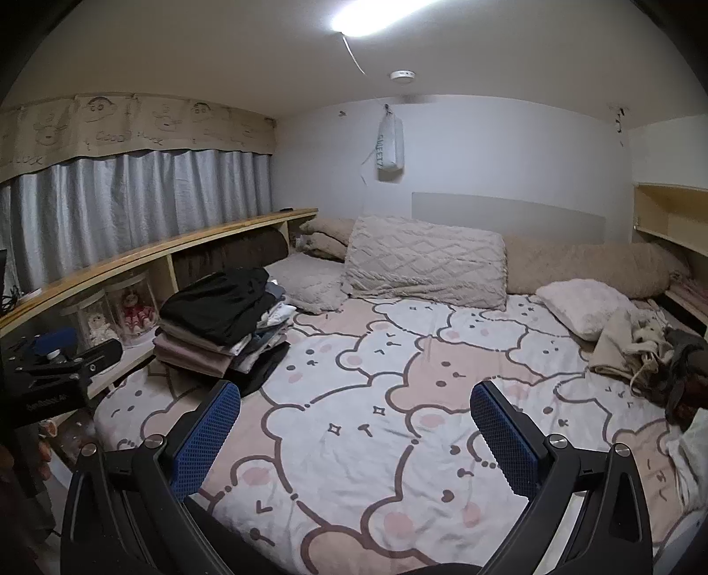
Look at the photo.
1. distance camera point column 439, row 106
Report lengths in mm.
1110 mm
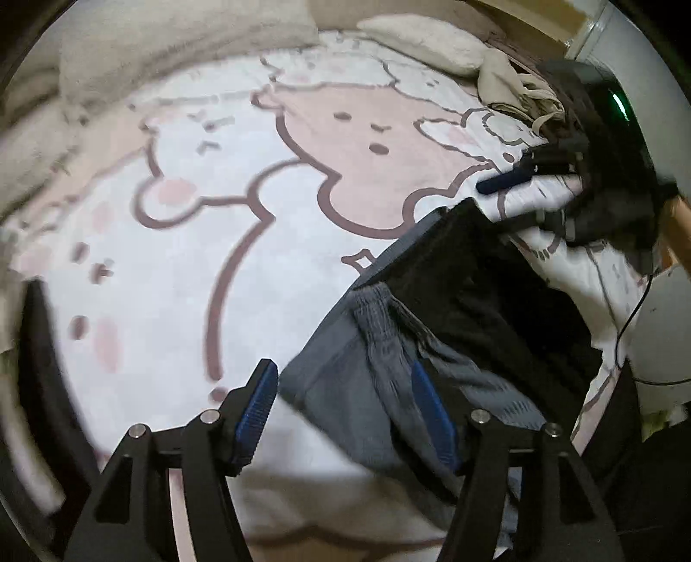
2. distance camera point column 513, row 366
Report lengths in mm.
196 mm
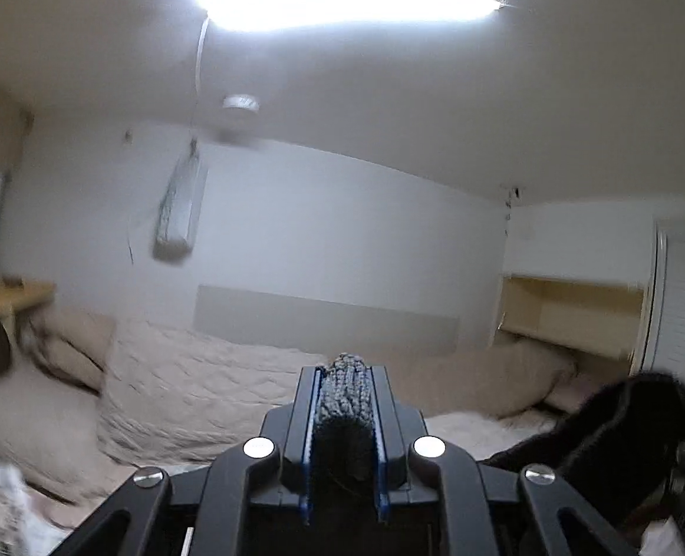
3. distance camera point column 142, row 185
Report lengths in mm.
1128 mm
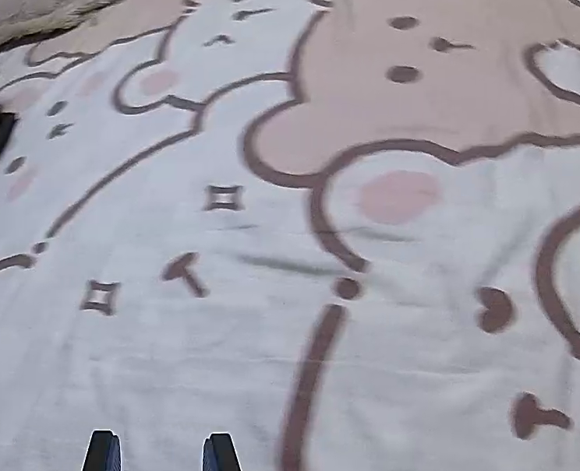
4. distance camera point column 215, row 217
Report lengths in mm.
293 mm
